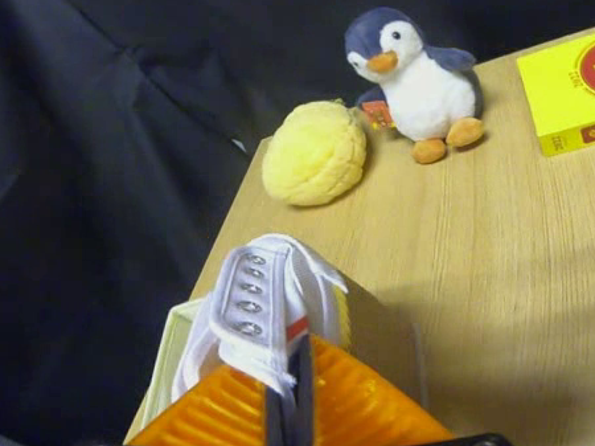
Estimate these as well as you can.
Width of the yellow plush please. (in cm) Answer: approx. 14.0 centimeters
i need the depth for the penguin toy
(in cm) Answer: approx. 52.1 centimeters
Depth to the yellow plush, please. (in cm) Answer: approx. 58.9 centimeters
